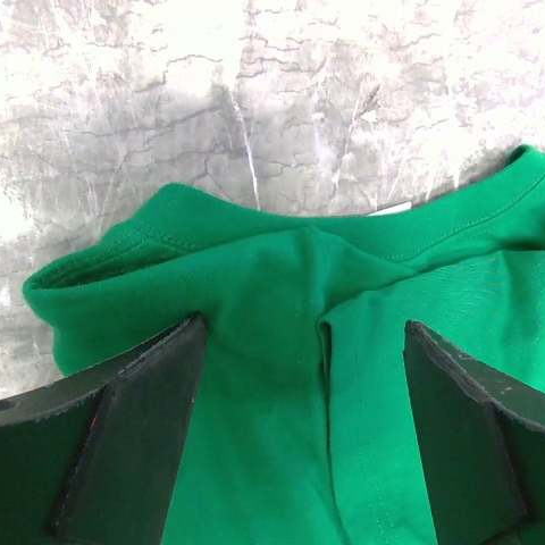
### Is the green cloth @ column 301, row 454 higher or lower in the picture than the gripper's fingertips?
lower

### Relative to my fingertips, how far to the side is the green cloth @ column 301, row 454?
0.002 meters to the left

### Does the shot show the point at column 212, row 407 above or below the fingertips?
below

